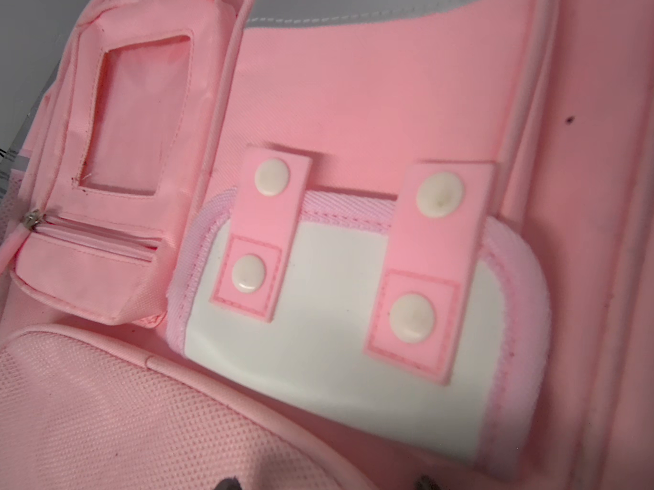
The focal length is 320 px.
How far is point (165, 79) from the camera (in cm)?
16.7
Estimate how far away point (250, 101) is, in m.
0.132
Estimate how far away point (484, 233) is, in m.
0.087
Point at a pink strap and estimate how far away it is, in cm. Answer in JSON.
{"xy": [440, 212], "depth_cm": 9.1}
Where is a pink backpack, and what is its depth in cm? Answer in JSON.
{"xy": [389, 238], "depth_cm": 9.7}
